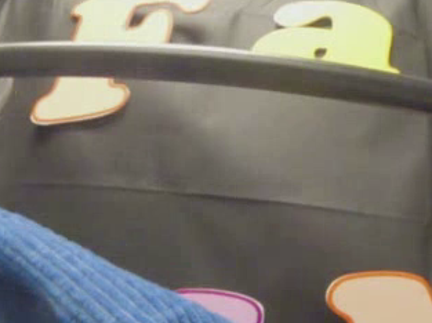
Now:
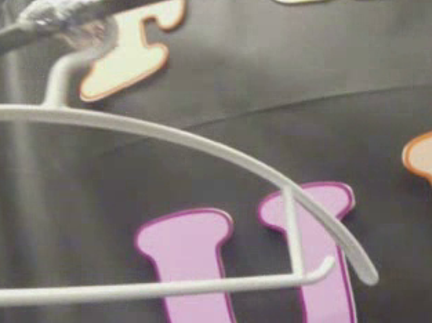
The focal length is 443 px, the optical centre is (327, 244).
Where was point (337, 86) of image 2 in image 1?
[285, 190]
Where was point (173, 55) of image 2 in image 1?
[132, 103]
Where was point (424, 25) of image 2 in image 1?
[402, 143]
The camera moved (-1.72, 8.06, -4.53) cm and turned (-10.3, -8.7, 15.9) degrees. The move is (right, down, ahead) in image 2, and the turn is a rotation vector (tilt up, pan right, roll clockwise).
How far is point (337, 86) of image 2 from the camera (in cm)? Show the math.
Match in image 1: (285, 190)
Lens distortion: too large to triangulate
Estimated depth ≈ 57.3 cm
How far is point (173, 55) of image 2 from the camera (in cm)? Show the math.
Match in image 1: (132, 103)
Lens distortion: too large to triangulate
Estimated depth ≈ 60.1 cm
